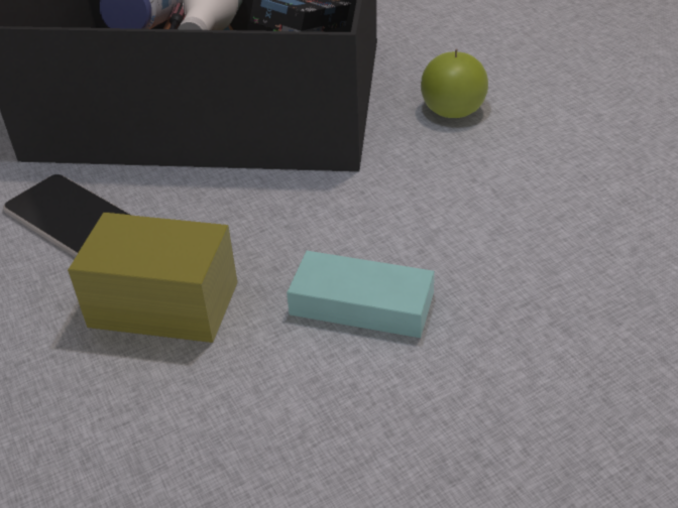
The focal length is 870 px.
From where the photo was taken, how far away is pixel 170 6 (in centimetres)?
108.9

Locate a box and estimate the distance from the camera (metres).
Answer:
[155, 276], 0.758 metres

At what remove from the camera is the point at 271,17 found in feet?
3.34

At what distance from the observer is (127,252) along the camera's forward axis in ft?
2.57

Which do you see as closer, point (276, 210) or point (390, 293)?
point (390, 293)

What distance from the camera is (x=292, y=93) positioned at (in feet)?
3.04

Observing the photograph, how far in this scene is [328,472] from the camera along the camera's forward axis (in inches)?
27.20

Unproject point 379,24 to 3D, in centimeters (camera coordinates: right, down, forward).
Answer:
(5.9, -32.9, 124.9)

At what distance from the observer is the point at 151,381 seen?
768mm

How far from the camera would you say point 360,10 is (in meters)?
0.92

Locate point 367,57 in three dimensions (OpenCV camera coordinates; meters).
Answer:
(0.035, -0.236, 1.046)

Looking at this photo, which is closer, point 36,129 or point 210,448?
point 210,448

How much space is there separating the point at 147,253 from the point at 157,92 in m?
0.24

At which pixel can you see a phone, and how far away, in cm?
[61, 211], 94.1 cm

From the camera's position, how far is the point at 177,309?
778 millimetres

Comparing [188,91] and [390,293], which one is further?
[188,91]

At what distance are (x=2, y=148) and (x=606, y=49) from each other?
78.8 centimetres

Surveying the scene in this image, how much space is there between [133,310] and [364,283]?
0.21 m

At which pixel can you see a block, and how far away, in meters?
(361, 293), 0.796 meters

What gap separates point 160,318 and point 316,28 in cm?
44.1
